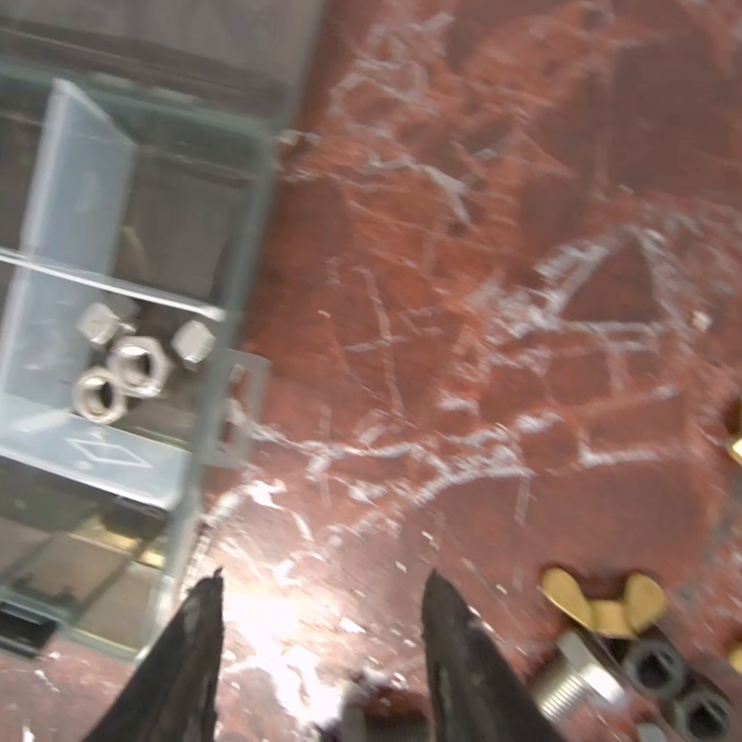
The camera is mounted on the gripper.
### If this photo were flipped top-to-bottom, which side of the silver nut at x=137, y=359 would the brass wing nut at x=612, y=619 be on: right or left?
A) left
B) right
B

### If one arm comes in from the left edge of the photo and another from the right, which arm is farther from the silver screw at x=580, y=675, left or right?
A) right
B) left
B

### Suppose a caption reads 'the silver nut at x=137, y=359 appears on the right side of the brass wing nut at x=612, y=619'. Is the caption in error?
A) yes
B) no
A

